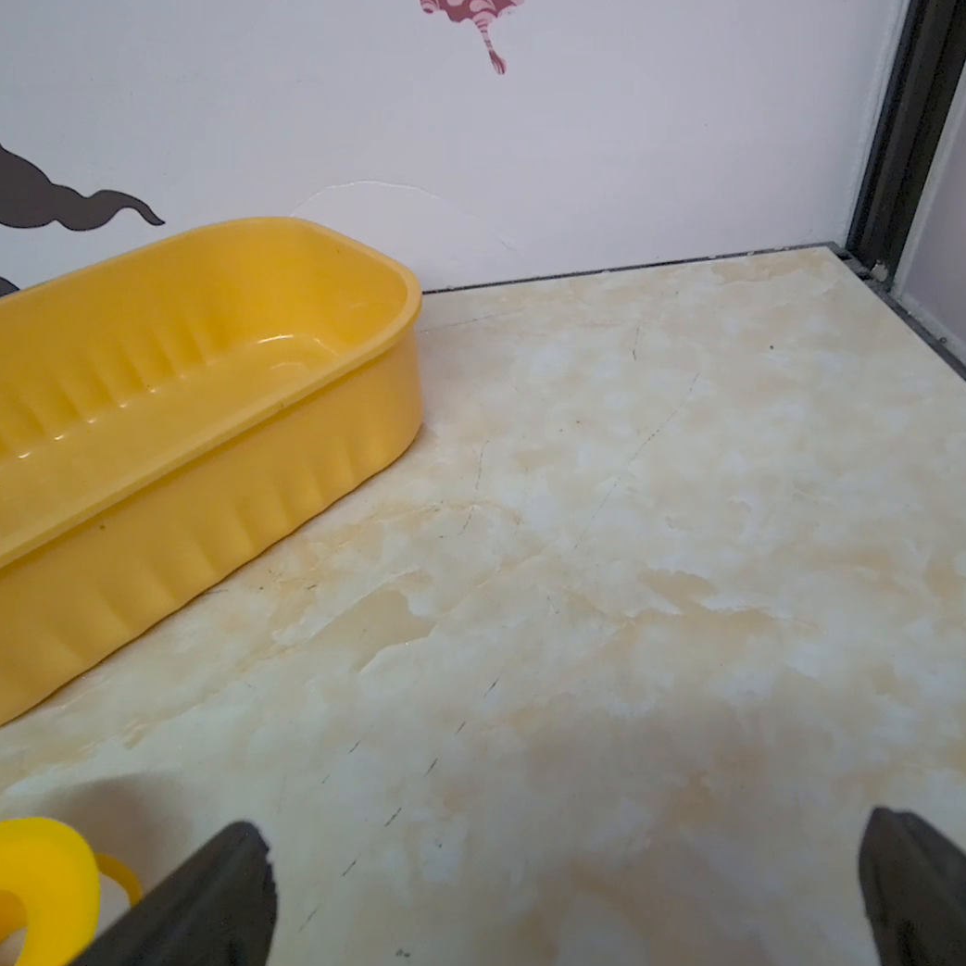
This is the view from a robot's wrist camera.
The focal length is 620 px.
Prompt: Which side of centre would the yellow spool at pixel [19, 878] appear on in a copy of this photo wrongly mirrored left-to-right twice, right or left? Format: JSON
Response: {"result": "left"}

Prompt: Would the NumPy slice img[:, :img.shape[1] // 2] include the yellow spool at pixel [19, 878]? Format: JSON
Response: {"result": "yes"}

